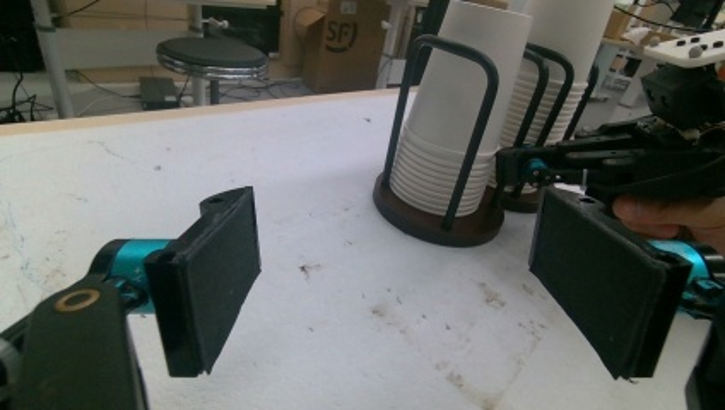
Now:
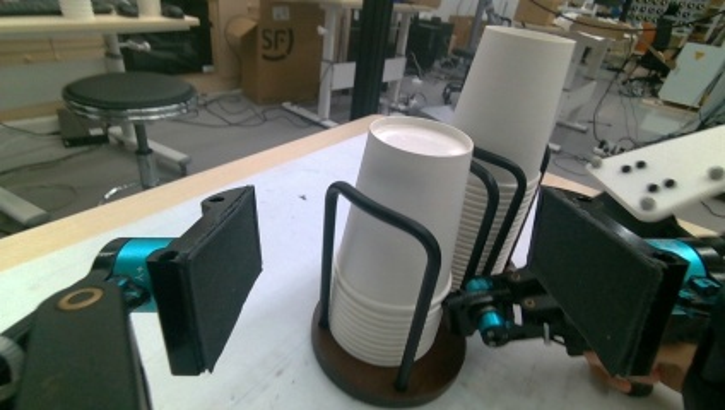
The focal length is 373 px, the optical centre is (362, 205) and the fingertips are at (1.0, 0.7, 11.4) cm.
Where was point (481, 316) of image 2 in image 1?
[528, 164]
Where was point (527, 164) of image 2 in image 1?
[576, 62]
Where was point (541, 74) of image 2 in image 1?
out of view
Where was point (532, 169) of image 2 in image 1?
[580, 72]
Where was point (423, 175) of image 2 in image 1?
[491, 26]
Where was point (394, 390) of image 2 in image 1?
[440, 228]
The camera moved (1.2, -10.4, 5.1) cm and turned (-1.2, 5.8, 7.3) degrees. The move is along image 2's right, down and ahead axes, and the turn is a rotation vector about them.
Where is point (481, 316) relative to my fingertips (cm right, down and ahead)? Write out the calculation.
Same point in image 1: (528, 164)
Lens distortion: small
Without the rotation = (528, 164) rotated by (1.2, -5.8, -7.3) degrees = (478, 140)
Shift in y = 140 - 316 = -176 px
Pixels from centre = 140 - 205 = -65 px
Depth = (focal length * move down - pixels from centre * move ahead) / shift = (373 * (-10.4) - (-65) * 5.1) / (-176) = (-3879.2 - (-331.5)) / (-176) = -3547.7 / (-176) = 20.2 cm
Right of the camera = (x - centre x) * depth / focal length = (481 - 362) * 20.2 / 373 = 6.4 cm
Down from the camera = (y - centre y) * depth / focal length = (316 - 205) * 20.2 / 373 = 6.0 cm
Offset = (right, down, depth) - fingertips = (6.4, 6.0, 20.2) - (1.0, 0.7, 11.4) = (5.4, 5.3, 8.8) cm
Would the fingertips close on that exact spot? no
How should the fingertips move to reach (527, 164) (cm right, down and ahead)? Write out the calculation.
Same point in image 1: (576, 62)
Lens distortion: small
Without the rotation = (576, 62) rotated by (1.2, -5.8, -7.3) degrees = (511, 37)
Shift in y = 37 - 164 = -127 px
Pixels from centre = 37 - 205 = -168 px
Depth = (focal length * move down - pixels from centre * move ahead) / shift = (373 * (-10.4) - (-168) * 5.1) / (-127) = (-3879.2 - (-856.8)) / (-127) = -3022.4 / (-127) = 23.8 cm
Right of the camera = (x - centre x) * depth / focal length = (527 - 362) * 23.8 / 373 = 10.5 cm
Down from the camera = (y - centre y) * depth / focal length = (164 - 205) * 23.8 / 373 = -2.6 cm
Offset = (right, down, depth) - fingertips = (10.5, -2.6, 23.8) - (1.0, 0.7, 11.4) = (9.5, -3.3, 12.4) cm
Would the fingertips close on that exact spot? no
